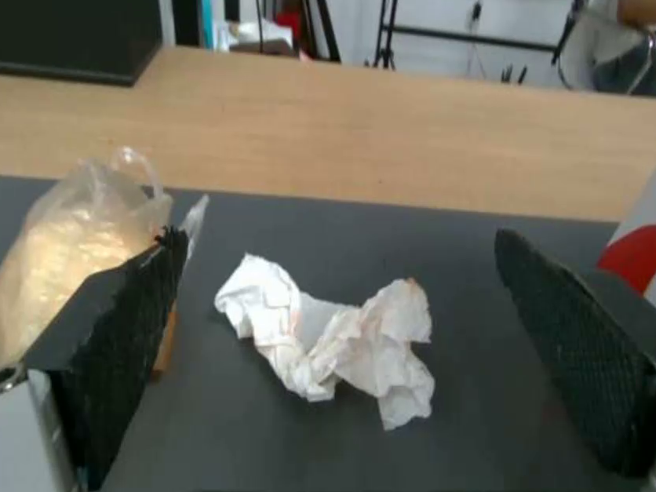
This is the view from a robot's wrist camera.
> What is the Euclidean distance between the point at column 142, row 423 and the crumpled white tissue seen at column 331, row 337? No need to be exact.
97 mm
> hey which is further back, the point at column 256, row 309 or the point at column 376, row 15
the point at column 376, row 15
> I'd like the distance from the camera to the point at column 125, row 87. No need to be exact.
396 mm
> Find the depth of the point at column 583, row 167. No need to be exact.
448 mm
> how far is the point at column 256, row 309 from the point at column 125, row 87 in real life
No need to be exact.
299 mm
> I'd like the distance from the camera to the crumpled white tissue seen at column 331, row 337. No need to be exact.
185 mm
